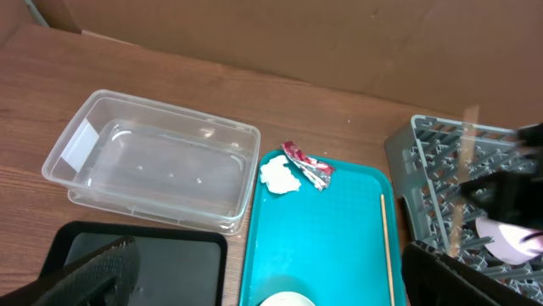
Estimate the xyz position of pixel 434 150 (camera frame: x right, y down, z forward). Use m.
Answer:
(0.409, -0.010, 0.691)

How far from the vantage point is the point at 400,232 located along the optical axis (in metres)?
0.58

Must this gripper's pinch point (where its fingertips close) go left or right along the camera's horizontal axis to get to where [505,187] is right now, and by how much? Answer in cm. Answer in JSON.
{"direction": "right", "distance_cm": 27.9}

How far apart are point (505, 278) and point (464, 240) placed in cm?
10.6

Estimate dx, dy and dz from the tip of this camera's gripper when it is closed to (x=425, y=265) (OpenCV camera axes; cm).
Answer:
(4.7, 0.0, -1.3)

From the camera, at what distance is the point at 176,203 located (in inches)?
20.67

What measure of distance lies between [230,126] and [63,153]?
10.82 inches

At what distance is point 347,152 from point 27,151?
0.66m

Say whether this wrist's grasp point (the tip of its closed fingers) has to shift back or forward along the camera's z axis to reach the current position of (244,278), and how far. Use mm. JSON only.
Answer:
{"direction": "forward", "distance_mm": 381}

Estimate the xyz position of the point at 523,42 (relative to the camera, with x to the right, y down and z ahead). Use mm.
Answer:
(548, -242, 597)

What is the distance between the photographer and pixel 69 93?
597mm

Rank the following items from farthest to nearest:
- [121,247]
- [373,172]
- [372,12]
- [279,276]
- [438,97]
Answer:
[438,97] > [373,172] > [372,12] > [279,276] > [121,247]

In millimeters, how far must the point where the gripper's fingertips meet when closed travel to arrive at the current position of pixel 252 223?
444

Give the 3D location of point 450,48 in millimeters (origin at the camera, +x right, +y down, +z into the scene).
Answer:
(406, -241, 623)

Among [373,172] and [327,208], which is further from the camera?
[373,172]

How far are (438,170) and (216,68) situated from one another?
610 mm

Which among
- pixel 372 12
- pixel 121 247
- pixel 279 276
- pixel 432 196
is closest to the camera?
pixel 121 247

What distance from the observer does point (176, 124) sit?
55.1 cm

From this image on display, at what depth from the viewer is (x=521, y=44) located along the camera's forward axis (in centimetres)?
60.2

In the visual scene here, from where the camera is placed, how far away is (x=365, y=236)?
56.7 cm

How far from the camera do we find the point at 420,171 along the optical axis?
0.57 m

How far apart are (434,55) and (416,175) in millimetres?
295

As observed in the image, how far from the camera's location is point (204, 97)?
664mm

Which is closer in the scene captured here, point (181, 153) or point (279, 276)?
point (279, 276)

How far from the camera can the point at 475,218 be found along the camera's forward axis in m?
0.57

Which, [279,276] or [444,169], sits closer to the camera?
[279,276]

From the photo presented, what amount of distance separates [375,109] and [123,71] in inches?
25.64
